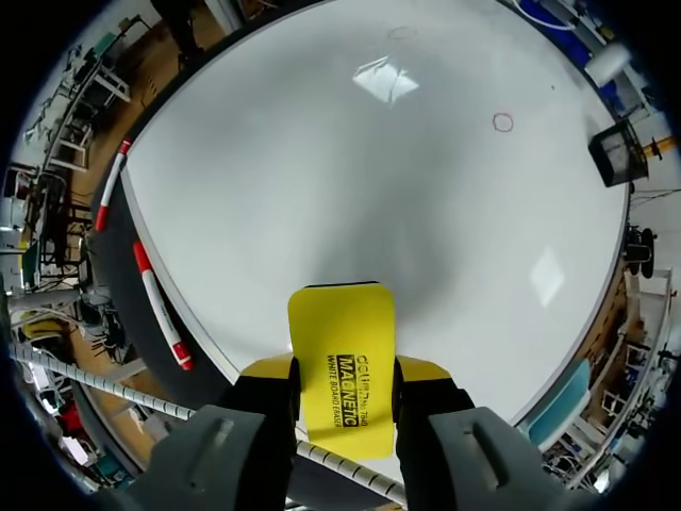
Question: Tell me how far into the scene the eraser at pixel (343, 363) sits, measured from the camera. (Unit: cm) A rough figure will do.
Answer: 9

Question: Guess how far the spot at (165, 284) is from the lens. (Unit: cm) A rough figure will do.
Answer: 16

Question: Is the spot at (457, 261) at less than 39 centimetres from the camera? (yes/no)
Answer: Yes.

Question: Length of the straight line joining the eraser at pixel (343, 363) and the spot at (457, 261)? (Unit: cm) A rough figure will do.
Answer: 12

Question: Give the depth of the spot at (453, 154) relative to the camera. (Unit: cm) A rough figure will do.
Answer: 15

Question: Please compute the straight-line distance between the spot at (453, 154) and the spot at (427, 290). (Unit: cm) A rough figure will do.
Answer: 11

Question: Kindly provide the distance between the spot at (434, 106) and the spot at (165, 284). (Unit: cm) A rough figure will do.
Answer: 30

